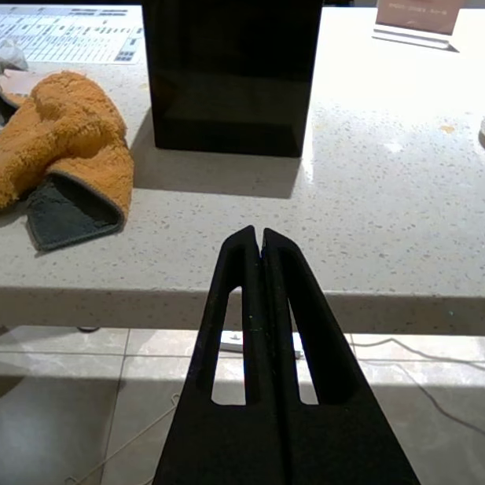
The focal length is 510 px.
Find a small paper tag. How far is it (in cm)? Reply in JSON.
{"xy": [419, 5], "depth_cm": 64.7}
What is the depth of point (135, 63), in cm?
61.3
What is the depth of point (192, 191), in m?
0.41
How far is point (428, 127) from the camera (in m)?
0.50
